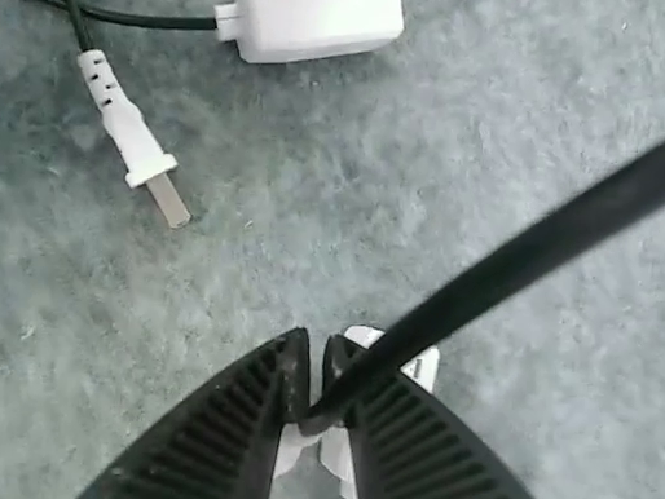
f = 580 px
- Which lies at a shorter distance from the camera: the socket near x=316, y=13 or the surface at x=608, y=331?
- the socket near x=316, y=13
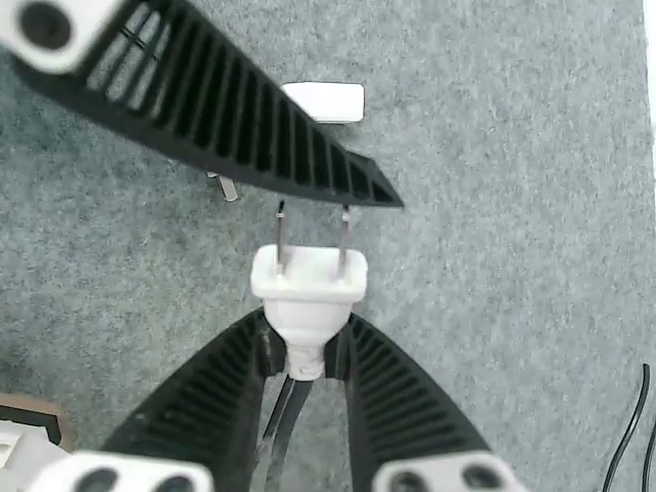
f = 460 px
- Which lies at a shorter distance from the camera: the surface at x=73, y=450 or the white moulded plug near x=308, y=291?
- the white moulded plug near x=308, y=291
